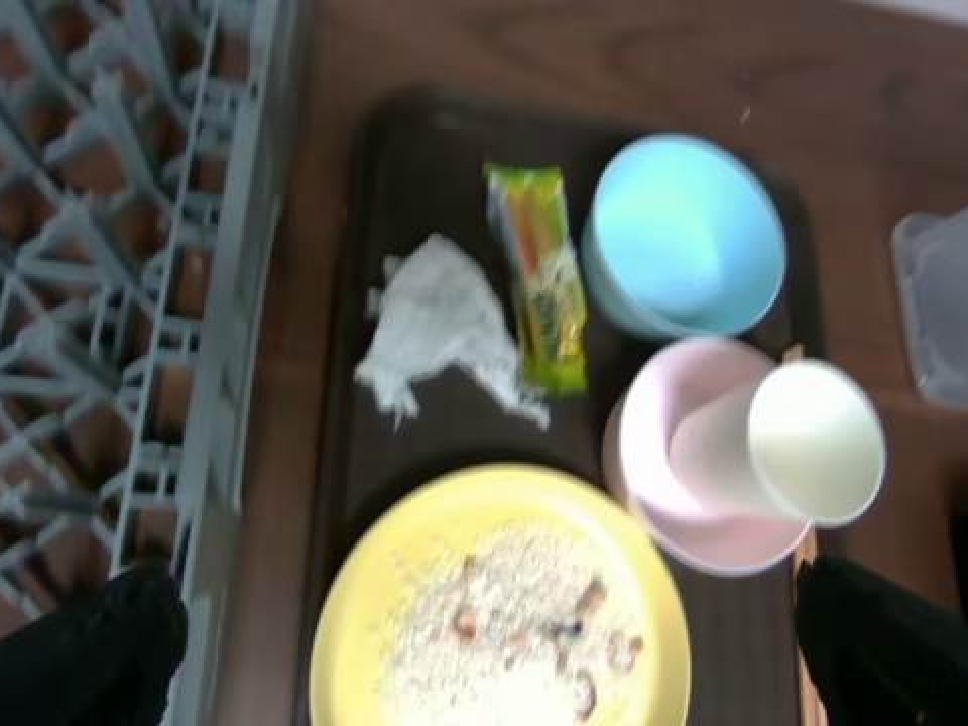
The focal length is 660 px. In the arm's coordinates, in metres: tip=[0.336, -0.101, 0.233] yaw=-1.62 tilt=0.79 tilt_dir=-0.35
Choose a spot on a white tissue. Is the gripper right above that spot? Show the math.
White tissue: pixel (442, 329)
Where the gripper would land: (340, 570)
Error right in the image ≈ 0.042 m
Error up in the image ≈ 0.117 m
Image right, in the arm's axes = (cos(yaw), sin(yaw)) = (cos(-1.62), sin(-1.62)) = (-0.049, -0.999)
Image up, in the arm's axes = (-sin(yaw), cos(yaw)) = (0.999, -0.049)
Move = error right · image right + error up · image up = 0.042 · (-0.049, -0.999) + 0.117 · (0.999, -0.049) = (0.115, -0.048) m
Target = tip + move = (0.336, -0.101) + (0.115, -0.048) = (0.451, -0.149) m
Length of the move = √(0.115² + (-0.048)²) = 0.125 m
Lined up (within 0.02 m)? 0.125 ≥ 0.02, so no
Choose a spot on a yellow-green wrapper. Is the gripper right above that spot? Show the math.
Yellow-green wrapper: pixel (527, 190)
Where the gripper would land: (340, 570)
Error right in the image ≈ 0.092 m
Error up in the image ≈ 0.211 m
Image right, in the arm's axes = (cos(yaw), sin(yaw)) = (cos(-1.62), sin(-1.62)) = (-0.049, -0.999)
Image up, in the arm's axes = (-sin(yaw), cos(yaw)) = (0.999, -0.049)
Move = error right · image right + error up · image up = 0.092 · (-0.049, -0.999) + 0.211 · (0.999, -0.049) = (0.206, -0.102) m
Target = tip + move = (0.336, -0.101) + (0.206, -0.102) = (0.542, -0.203) m
Length of the move = √(0.206² + (-0.102)²) = 0.230 m
Lined up (within 0.02 m)? 0.230 ≥ 0.02, so no
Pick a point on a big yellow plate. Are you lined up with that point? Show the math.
Big yellow plate: pixel (487, 497)
Where the gripper would land: (340, 570)
Error right in the image ≈ 0.071 m
Error up in the image ≈ 0.037 m
Image right, in the arm's axes = (cos(yaw), sin(yaw)) = (cos(-1.62), sin(-1.62)) = (-0.049, -0.999)
Image up, in the arm's axes = (-sin(yaw), cos(yaw)) = (0.999, -0.049)
Move = error right · image right + error up · image up = 0.071 · (-0.049, -0.999) + 0.037 · (0.999, -0.049) = (0.033, -0.073) m
Target = tip + move = (0.336, -0.101) + (0.033, -0.073) = (0.369, -0.174) m
Length of the move = √(0.033² + (-0.073)²) = 0.080 m
Lined up (within 0.02 m)? 0.080 ≥ 0.02, so no
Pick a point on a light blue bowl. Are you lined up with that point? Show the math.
Light blue bowl: pixel (684, 232)
Where the gripper would land: (340, 570)
Error right in the image ≈ 0.200 m
Error up in the image ≈ 0.204 m
Image right, in the arm's axes = (cos(yaw), sin(yaw)) = (cos(-1.62), sin(-1.62)) = (-0.049, -0.999)
Image up, in the arm's axes = (-sin(yaw), cos(yaw)) = (0.999, -0.049)
Move = error right · image right + error up · image up = 0.200 · (-0.049, -0.999) + 0.204 · (0.999, -0.049) = (0.194, -0.210) m
Target = tip + move = (0.336, -0.101) + (0.194, -0.210) = (0.530, -0.311) m
Length of the move = √(0.194² + (-0.210)²) = 0.286 m
Lined up (within 0.02 m)? 0.286 ≥ 0.02, so no
